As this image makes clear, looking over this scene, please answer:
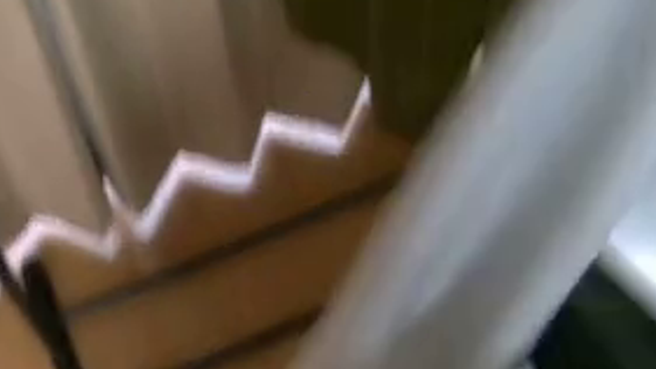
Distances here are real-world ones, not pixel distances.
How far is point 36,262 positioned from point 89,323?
15.1 cm

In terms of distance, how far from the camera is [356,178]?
1321 millimetres

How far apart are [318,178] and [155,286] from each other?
332 mm

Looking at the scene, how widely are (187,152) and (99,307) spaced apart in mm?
293

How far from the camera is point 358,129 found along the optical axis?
1371 mm

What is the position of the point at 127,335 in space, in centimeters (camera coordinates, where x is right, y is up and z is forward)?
(-31.6, -23.5, 115.1)

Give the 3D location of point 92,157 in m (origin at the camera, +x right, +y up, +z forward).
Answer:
(-0.345, 0.042, 1.078)

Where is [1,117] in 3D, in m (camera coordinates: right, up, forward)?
(-0.445, 0.094, 0.988)

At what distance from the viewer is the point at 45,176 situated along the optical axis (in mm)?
1095

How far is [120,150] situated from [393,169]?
46.8cm

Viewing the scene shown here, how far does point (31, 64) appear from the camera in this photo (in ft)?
2.922

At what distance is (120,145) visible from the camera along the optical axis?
1.093 meters

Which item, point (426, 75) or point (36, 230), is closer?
point (426, 75)

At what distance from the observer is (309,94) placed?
1.259 m

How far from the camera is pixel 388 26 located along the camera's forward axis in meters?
0.769

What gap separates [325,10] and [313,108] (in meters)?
0.438

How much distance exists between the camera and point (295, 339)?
1.157 meters

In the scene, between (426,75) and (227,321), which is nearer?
(426,75)

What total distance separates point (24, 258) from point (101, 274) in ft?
0.449

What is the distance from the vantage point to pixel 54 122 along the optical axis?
3.236 feet
